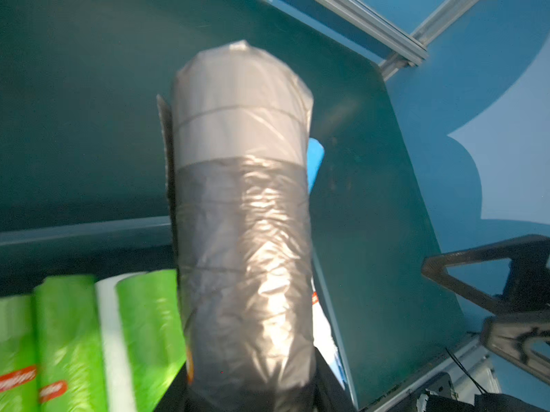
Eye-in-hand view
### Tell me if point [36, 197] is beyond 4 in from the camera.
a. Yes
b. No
a. Yes

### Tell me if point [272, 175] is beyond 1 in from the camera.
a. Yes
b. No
a. Yes

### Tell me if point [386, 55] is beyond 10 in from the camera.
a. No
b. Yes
b. Yes

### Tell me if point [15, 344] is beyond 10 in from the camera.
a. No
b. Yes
a. No

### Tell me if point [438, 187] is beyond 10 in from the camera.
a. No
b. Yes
b. Yes

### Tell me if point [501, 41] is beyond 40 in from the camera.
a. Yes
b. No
b. No

